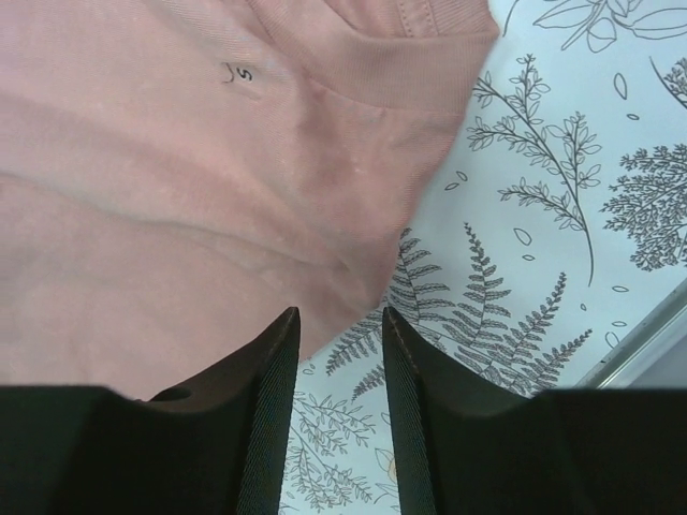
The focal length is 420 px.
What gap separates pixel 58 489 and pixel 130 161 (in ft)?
0.58

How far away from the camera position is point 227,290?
199 mm

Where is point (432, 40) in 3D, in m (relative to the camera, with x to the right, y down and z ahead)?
(0.030, -0.076, 0.144)

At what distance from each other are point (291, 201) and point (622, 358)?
0.15 metres

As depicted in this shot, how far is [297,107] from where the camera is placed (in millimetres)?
151

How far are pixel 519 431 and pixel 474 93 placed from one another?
0.447 feet

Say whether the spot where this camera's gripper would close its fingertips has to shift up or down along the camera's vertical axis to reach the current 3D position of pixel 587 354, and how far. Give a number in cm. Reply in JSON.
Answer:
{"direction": "down", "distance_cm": 2.0}

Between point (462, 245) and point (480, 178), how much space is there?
2.7 centimetres

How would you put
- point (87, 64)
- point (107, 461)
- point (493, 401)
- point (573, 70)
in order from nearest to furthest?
point (107, 461), point (493, 401), point (573, 70), point (87, 64)

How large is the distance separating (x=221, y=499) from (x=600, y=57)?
16.5cm

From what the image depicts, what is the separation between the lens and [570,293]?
16.8 centimetres

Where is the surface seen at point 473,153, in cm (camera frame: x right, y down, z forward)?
(4.8, -4.0, 15.6)

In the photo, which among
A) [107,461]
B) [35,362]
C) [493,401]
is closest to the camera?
[107,461]

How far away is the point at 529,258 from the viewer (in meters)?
0.17

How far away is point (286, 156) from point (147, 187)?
0.07 meters

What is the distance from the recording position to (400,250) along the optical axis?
175 millimetres

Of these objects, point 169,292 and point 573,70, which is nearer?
point 573,70

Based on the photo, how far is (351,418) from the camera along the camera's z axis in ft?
0.70

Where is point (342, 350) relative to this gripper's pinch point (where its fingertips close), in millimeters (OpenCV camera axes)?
(1, 22, 49)

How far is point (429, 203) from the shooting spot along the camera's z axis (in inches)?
6.54

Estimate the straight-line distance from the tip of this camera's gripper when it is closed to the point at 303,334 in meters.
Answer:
0.05

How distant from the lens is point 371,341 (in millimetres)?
194

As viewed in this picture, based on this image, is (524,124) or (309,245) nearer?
(524,124)

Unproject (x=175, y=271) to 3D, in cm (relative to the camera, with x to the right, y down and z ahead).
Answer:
(-8.0, 0.5, 20.1)

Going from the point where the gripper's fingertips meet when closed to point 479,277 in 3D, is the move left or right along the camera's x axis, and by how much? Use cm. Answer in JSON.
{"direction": "right", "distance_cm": 5.7}

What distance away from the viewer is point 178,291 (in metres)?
0.20
